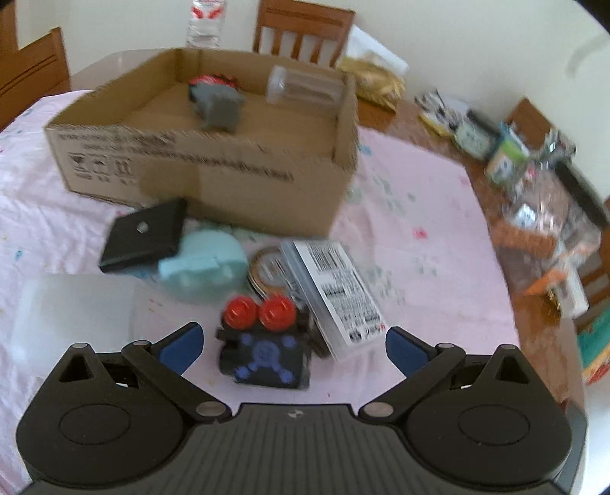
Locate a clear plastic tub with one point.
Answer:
(73,308)

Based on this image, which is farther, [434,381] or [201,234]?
[201,234]

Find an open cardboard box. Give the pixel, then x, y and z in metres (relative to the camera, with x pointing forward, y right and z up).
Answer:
(213, 182), at (0.179, -0.055, 0.052)

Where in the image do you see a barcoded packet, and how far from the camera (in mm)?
(334,292), 177 mm

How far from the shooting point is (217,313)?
0.176 m

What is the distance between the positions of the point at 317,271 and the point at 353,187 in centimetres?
13.1

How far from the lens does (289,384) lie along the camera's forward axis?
0.128 metres

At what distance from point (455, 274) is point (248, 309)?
0.646 ft

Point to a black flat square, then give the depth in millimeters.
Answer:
[145,235], 171 millimeters

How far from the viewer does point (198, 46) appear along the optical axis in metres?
0.376

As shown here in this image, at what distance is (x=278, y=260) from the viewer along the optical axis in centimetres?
19.5

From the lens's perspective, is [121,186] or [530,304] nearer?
[121,186]

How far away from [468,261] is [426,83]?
3.969ft

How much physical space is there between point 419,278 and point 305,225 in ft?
0.357

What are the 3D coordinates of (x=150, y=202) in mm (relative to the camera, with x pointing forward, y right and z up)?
(201, -116, 46)

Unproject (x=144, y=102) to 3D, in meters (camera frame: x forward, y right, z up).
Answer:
(0.277, -0.188, 0.197)

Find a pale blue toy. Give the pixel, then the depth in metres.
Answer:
(205, 262), 0.170 metres

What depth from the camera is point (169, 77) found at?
1.001ft

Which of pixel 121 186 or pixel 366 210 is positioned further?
pixel 366 210

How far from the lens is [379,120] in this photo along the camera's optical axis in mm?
399

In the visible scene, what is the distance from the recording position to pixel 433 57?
91.4 centimetres

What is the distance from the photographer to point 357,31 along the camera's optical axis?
1.185 feet
